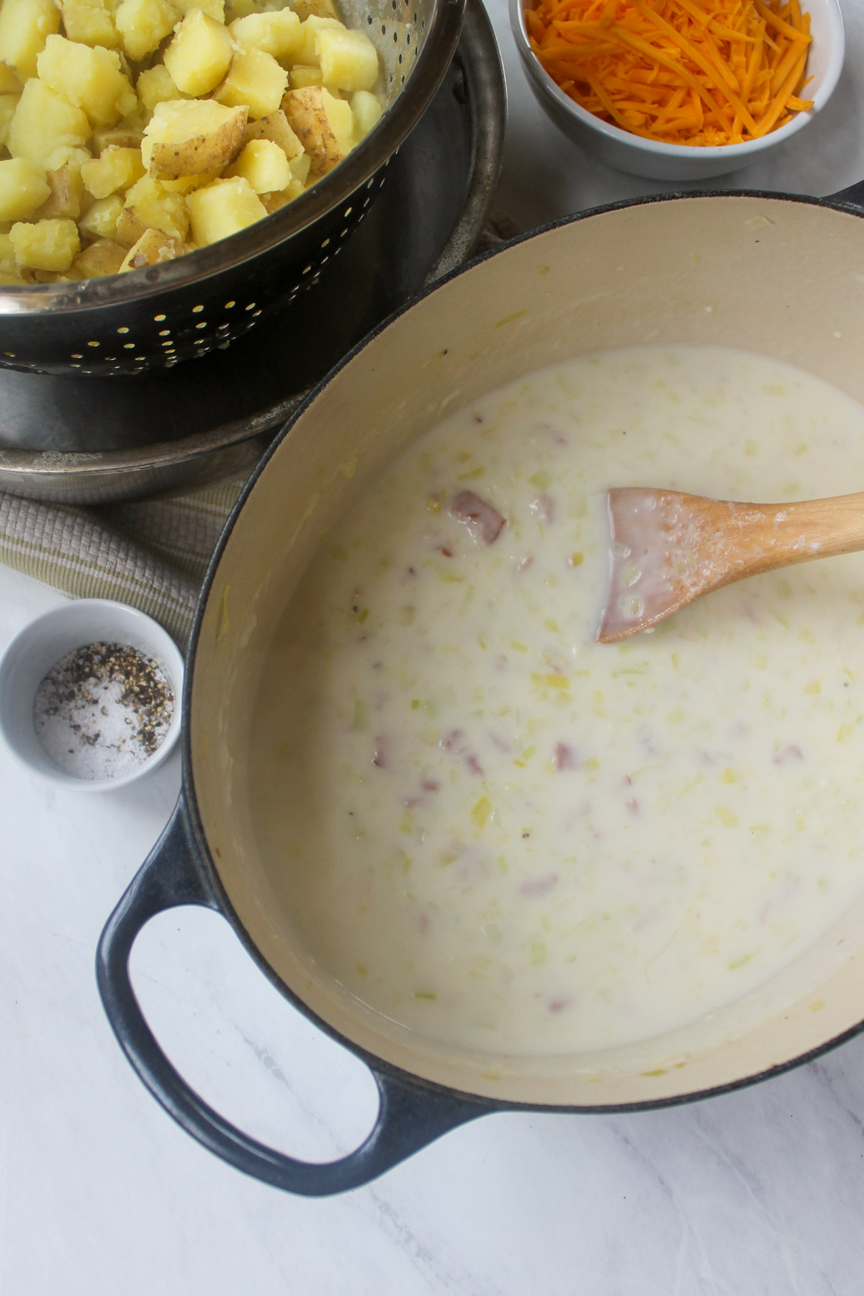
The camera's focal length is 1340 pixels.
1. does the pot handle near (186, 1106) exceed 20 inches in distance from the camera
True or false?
False
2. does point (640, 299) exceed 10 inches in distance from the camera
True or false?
True
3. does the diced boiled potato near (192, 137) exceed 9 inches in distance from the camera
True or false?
True
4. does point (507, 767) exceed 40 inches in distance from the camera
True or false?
False
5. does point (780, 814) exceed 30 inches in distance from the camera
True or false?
False
